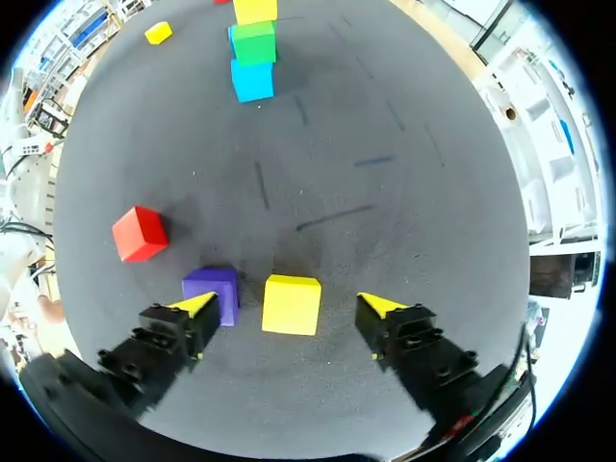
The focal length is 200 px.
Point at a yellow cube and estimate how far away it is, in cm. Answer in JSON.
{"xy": [292, 302], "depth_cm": 10.0}
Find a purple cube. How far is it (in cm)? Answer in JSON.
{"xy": [202, 281], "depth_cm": 10.6}
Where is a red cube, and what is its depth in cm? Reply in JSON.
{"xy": [140, 235], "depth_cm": 10.4}
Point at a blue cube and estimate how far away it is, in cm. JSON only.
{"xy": [253, 81], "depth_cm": 12.8}
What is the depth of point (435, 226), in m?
0.14
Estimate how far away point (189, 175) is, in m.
0.14
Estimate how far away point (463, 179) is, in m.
0.14
